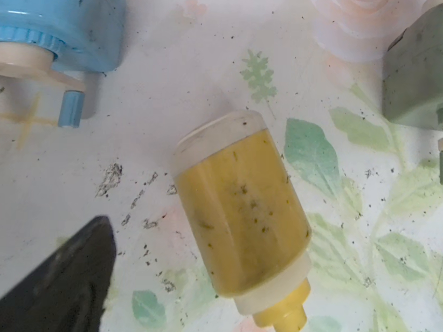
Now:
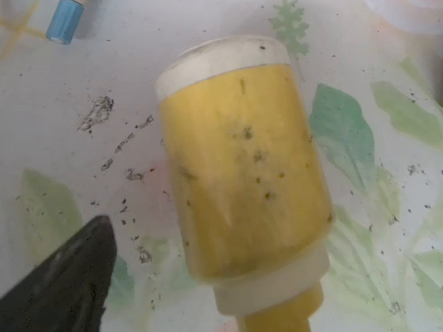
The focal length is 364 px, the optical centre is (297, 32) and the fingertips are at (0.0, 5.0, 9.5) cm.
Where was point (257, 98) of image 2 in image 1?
[247, 162]
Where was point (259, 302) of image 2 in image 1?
[267, 301]
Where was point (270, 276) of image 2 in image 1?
[271, 281]
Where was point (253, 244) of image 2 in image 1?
[258, 264]
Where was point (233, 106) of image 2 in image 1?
[231, 172]
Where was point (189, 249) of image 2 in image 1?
[214, 277]
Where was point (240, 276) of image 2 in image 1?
[251, 287]
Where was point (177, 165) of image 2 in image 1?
[197, 220]
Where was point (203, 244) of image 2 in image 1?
[224, 272]
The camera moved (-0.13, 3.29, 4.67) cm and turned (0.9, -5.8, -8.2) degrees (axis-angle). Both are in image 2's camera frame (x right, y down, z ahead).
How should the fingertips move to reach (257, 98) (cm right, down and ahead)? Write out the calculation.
Match in image 1: (247, 162)
Lens distortion: small, but non-square pixels can throw off triangulation
Depth by eye ~ 10.5 cm
Right of the camera = (x - centre x) * depth / focal length = (257 - 297) * 10.5 / 364 = -1.2 cm
Down from the camera = (y - centre y) * depth / focal length = (98 - 32) * 10.5 / 364 = 1.9 cm
From the fingertips = (right, down, depth) - fingertips = (-1.2, 1.9, 10.5) - (0.0, 5.0, 9.5) = (-1.2, -3.1, 1.0) cm
Would closing now pinch that exact spot? no
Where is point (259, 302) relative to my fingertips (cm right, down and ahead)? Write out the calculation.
Match in image 1: (267, 301)
Lens distortion: small
Corrected for the turn = (267, 301) rotated by (-0.9, 5.8, 8.2) degrees = (265, 303)
Shift in x = 265 - 259 = 6 px, too small to triangulate
Depth by eye ~ 9.4 cm
Right of the camera ~ -1.0 cm
Down from the camera ~ 6.5 cm
From the fingertips = (right, down, depth) - fingertips = (-1.0, 6.5, 9.4) - (0.0, 5.0, 9.5) = (-1.0, 1.5, -0.1) cm
Would closing now pinch that exact spot? maybe
